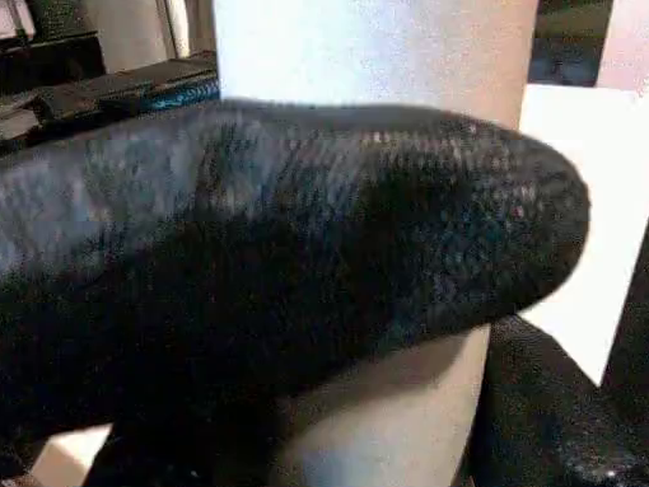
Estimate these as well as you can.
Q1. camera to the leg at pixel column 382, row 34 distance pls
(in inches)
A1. 2.5in.

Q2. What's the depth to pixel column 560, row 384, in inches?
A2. 2.9in.

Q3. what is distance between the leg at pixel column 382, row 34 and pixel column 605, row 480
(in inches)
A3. 2.4in.

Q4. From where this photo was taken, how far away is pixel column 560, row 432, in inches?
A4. 2.6in.

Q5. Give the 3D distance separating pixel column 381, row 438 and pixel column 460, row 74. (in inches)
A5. 2.0in.

